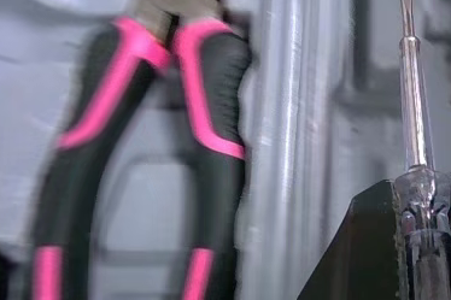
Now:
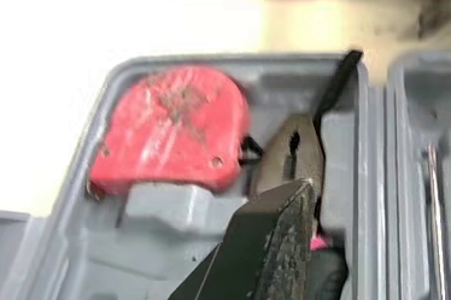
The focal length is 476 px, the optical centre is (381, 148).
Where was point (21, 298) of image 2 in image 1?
out of view
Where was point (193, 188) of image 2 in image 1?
out of view
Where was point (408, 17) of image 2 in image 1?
out of view
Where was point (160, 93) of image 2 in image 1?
out of view
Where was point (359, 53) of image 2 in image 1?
out of view
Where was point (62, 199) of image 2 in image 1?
out of view
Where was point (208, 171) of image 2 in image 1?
out of view
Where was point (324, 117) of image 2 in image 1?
out of view
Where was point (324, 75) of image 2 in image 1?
out of view
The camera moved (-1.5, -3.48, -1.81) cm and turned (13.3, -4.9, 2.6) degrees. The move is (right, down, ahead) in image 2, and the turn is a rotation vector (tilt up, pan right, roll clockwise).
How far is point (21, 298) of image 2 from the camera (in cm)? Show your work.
Match in image 1: out of view, so can't triangulate
Estimated depth ≈ 16.5 cm
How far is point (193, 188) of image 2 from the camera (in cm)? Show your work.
Match in image 1: out of view, so can't triangulate
Estimated depth ≈ 18.3 cm
